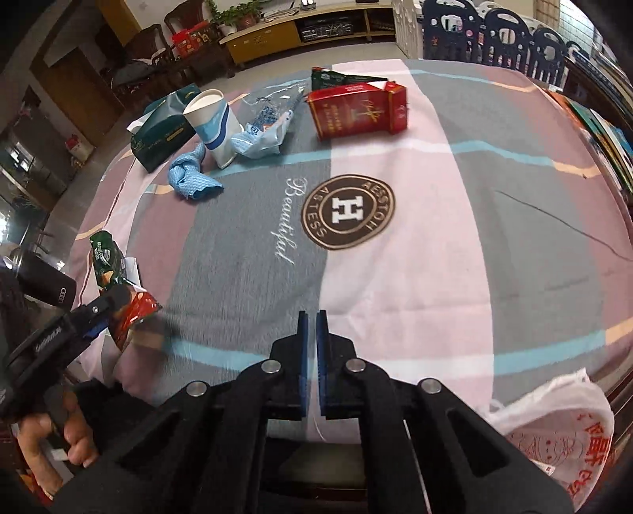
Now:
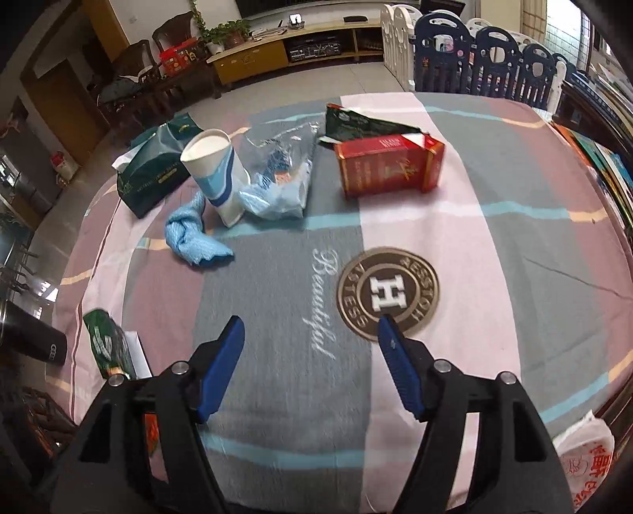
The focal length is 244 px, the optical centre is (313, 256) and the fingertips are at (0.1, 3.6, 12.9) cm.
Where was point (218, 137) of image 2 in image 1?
[215, 95]
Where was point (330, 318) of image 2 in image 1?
[294, 230]
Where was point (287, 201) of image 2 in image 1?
[267, 140]
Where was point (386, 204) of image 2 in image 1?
[356, 142]
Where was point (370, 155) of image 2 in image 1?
[334, 98]
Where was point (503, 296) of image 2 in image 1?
[468, 220]
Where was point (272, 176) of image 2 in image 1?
[261, 126]
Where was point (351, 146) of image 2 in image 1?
[320, 93]
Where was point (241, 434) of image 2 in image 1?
[206, 338]
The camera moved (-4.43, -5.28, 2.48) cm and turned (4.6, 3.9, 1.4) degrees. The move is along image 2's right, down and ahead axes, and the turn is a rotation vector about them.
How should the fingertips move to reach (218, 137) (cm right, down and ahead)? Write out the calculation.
Match in image 1: (215, 95)
Lens distortion: too large to triangulate
Estimated depth ≈ 20.7 cm
Right of the camera ≈ -9.3 cm
Down from the camera ≈ -11.7 cm
Offset = (right, down, depth) - fingertips = (-9.3, -11.7, 20.7) - (0.1, 3.6, 12.9) = (-9.4, -15.3, 7.8) cm
Between the fingers? no
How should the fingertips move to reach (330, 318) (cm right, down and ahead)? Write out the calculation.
Match in image 1: (294, 230)
Lens distortion: small
Corrected for the turn = (294, 230) rotated by (-4.6, -3.9, -1.4) degrees = (277, 250)
Shift in y = 250 - 318 = -68 px
Pixels from centre = 250 - 256 = -6 px
Depth = (focal length * move down - pixels from centre * move ahead) / shift = (244 * (-5.28) - (-6) * 2.48) / (-68) = (-1288.32 - (-14.88)) / (-68) = -1273.44 / (-68) = 18.7 cm
Right of the camera ≈ 1.4 cm
Down from the camera ≈ 4.9 cm
Offset = (right, down, depth) - fingertips = (1.4, 4.9, 18.7) - (0.1, 3.6, 12.9) = (1.3, 1.3, 5.8) cm
Between the fingers? no
